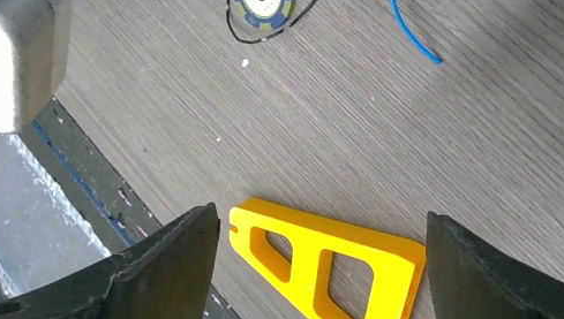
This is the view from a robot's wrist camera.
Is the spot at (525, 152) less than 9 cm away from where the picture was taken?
no
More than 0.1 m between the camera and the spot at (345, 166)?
yes
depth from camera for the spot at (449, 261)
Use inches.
4.7 in
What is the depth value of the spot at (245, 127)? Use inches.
11.8 in
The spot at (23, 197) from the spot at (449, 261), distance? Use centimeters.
59.2 cm
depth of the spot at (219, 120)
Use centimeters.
31.4 cm
